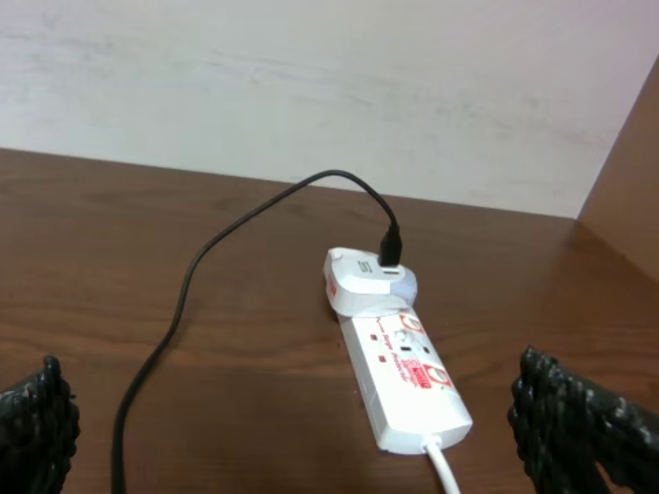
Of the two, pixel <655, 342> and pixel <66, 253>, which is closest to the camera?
pixel <66, 253>
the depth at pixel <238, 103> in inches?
21.8 inches
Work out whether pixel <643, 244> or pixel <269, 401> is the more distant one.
pixel <643, 244>
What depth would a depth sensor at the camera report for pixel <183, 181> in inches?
21.7 inches
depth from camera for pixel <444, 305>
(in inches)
17.4 inches
